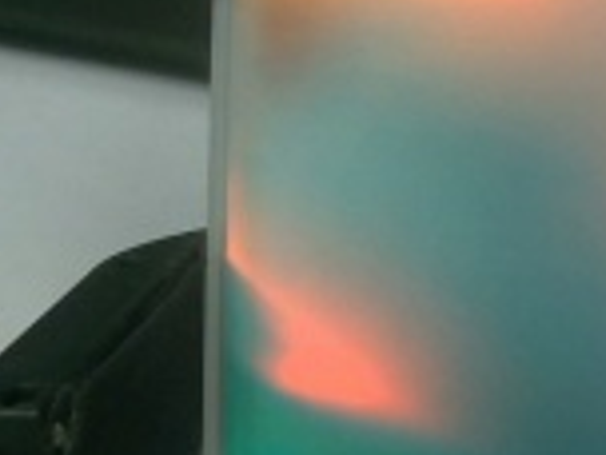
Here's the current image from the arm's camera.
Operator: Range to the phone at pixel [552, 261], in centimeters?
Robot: 7.5 centimeters.
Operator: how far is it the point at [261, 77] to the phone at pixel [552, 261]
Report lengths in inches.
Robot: 1.3 inches.
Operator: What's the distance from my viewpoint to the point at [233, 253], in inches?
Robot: 3.2 inches.
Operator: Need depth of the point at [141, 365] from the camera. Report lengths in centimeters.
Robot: 7.9 centimeters.
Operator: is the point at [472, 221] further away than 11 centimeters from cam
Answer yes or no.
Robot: No.
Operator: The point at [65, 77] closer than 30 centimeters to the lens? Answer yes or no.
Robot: Yes.
